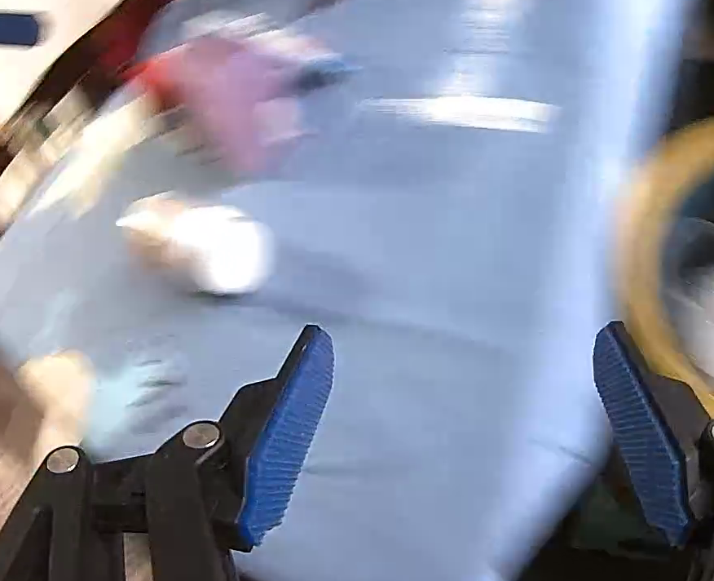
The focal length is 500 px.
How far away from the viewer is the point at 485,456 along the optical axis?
0.585ft

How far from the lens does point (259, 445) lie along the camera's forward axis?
83 mm

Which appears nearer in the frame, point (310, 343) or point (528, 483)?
point (310, 343)

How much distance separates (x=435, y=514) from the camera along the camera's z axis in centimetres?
17.4

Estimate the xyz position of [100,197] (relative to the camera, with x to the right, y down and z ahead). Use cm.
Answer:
(-23.7, -7.4, 41.1)

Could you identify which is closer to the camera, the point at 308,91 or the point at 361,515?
the point at 361,515

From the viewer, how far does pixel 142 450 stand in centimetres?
24.0

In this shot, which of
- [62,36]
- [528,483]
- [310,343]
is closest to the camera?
[310,343]

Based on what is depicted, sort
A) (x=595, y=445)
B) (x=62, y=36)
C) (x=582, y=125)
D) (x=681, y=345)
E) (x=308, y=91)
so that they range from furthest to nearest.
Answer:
(x=62, y=36), (x=308, y=91), (x=582, y=125), (x=681, y=345), (x=595, y=445)

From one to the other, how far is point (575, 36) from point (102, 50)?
6.238 feet

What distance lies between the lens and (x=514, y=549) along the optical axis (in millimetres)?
159

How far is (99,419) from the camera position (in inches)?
10.43

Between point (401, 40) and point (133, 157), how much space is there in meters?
0.266

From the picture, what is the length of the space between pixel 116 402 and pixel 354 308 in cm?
15.6

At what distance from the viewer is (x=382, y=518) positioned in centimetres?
18.1

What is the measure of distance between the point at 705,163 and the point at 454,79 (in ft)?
0.582

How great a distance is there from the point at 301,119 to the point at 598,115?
207 mm

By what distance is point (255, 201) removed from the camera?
0.315 m

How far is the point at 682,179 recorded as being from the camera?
10.02 inches

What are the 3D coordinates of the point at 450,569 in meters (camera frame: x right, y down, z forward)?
(0.028, 0.102, 0.160)

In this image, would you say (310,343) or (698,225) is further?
(698,225)

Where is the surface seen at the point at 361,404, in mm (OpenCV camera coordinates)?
(1, 48, 211)

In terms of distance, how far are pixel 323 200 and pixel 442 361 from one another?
128 mm
